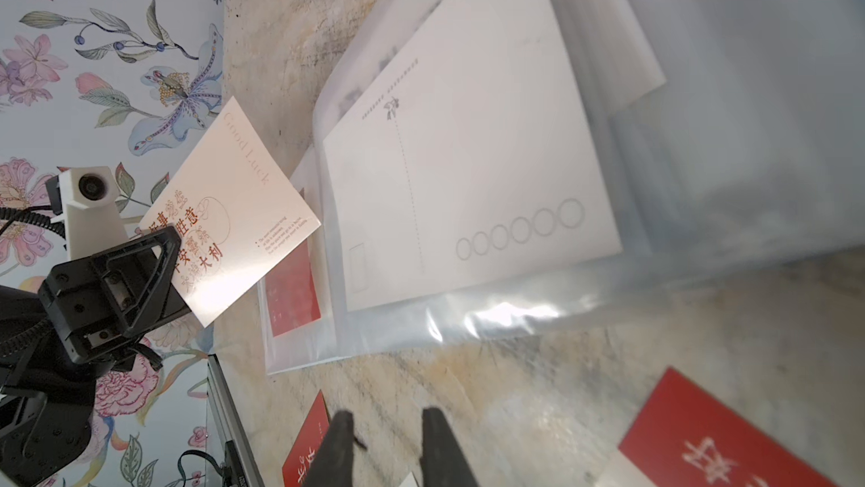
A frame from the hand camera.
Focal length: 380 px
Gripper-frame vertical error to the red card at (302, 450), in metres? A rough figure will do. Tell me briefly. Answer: Go 0.23 m down.
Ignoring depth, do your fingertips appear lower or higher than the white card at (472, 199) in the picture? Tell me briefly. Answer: The fingertips are lower in the picture.
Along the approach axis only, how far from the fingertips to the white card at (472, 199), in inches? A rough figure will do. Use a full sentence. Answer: Along where the gripper points, the separation between its tips and the white card at (472, 199) is 2 in.
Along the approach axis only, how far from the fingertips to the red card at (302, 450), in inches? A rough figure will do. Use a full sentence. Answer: Along where the gripper points, the separation between its tips and the red card at (302, 450) is 6 in.
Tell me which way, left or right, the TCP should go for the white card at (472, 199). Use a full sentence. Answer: For alignment with the white card at (472, 199), the direction of travel is right.
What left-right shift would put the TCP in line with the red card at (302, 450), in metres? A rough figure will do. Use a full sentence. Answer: The side-to-side move that centers the gripper on the red card at (302, 450) is 0.08 m left.
